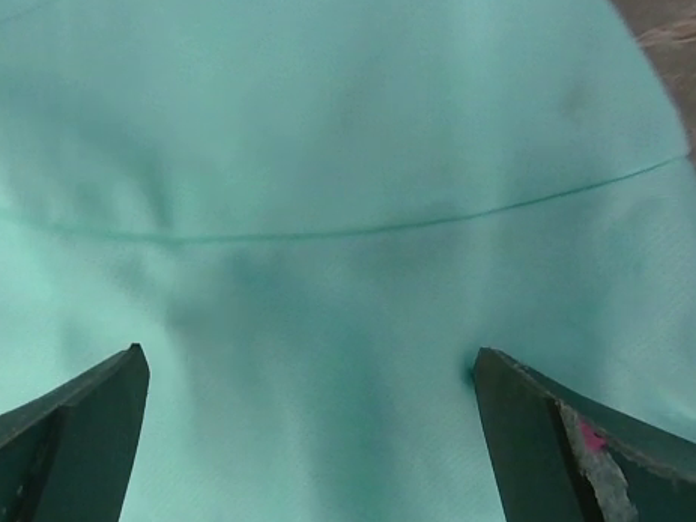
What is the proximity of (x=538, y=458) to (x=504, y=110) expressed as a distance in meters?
0.089

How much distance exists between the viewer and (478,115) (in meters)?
0.157

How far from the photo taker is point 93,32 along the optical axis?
0.164 metres

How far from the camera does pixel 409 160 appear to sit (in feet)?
0.522

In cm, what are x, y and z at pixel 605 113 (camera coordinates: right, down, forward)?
(6.6, -3.8, 15.5)

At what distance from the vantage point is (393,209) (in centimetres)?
16.0

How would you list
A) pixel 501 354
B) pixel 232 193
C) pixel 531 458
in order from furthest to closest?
1. pixel 232 193
2. pixel 501 354
3. pixel 531 458

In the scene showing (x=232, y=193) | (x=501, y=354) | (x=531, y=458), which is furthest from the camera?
(x=232, y=193)

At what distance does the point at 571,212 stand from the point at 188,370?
0.114m

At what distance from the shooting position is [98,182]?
0.166 m

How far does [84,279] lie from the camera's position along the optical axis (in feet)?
0.550

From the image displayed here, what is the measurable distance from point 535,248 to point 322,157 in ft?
0.203

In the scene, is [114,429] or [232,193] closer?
[114,429]

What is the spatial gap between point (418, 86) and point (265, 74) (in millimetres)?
42

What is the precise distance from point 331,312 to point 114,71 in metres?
0.091

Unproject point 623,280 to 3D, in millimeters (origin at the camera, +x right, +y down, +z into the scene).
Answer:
(71, 5, 156)

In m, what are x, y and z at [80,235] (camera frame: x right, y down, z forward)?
(-0.078, -0.007, 0.167)

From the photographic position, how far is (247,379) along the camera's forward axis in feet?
0.542

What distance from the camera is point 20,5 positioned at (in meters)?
0.166

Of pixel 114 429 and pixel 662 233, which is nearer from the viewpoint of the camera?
pixel 114 429

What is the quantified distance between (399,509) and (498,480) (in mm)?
41

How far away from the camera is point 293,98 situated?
161 mm
